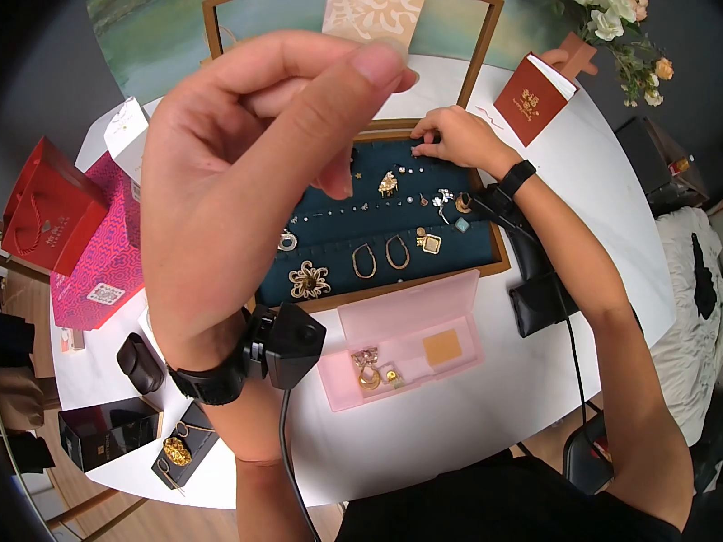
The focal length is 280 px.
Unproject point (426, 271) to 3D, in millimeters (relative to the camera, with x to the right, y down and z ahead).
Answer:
(86, 0, 364)

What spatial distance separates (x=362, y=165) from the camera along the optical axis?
386mm

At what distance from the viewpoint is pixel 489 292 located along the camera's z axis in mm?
372

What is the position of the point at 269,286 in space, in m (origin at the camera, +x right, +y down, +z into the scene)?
(-0.117, 0.019, 0.341)

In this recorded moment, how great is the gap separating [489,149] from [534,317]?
0.810 feet

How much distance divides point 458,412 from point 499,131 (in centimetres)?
51.8

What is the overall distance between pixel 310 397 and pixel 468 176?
392 millimetres

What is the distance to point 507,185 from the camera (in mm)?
285

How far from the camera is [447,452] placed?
0.313 meters

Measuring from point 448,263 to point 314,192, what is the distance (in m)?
0.209

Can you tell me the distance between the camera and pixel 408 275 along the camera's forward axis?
0.360m

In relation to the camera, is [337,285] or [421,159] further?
[421,159]

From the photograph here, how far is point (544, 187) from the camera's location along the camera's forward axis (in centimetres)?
27.7

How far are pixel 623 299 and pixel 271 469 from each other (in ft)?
1.441

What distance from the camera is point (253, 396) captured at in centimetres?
17.9

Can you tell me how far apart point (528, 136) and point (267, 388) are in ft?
1.932

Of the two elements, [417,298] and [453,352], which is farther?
[453,352]

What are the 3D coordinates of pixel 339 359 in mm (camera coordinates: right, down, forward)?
(-28, 105, 323)

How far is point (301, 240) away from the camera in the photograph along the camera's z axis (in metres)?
0.354

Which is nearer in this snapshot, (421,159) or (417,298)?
(417,298)

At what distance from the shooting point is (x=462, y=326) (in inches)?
14.19
